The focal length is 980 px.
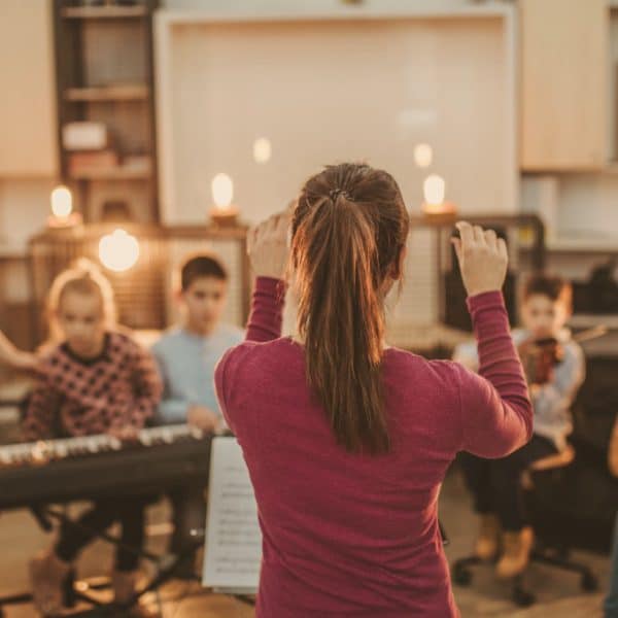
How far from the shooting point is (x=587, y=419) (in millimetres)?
3457

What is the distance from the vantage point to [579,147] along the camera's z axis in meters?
4.56

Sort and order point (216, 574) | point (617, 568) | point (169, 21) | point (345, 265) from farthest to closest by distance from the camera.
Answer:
point (169, 21) → point (617, 568) → point (216, 574) → point (345, 265)

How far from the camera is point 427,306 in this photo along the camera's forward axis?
4.63 meters

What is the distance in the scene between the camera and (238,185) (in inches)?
193

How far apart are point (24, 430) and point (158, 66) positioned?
242 centimetres

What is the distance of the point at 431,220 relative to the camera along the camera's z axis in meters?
2.86

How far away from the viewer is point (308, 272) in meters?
1.09

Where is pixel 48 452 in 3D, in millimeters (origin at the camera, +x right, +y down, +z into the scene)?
(-634, 350, 2387)

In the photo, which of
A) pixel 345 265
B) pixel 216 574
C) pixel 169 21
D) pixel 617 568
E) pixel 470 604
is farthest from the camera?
pixel 169 21

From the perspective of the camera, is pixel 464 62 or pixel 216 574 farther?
pixel 464 62

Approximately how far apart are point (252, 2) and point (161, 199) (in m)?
1.14

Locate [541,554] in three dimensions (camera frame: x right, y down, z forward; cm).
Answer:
(72, 77, 305)

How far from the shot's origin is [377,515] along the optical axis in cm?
108

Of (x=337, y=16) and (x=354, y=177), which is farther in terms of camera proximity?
(x=337, y=16)

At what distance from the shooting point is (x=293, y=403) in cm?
109

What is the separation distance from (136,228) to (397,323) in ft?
4.83

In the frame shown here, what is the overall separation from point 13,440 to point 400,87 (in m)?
2.47

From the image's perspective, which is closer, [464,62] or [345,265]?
[345,265]

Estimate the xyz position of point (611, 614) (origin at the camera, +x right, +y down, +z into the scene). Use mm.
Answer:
(751, 759, 2432)

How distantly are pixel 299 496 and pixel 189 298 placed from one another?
6.25 ft

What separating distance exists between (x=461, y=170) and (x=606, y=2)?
998 millimetres

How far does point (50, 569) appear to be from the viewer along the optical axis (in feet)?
8.96
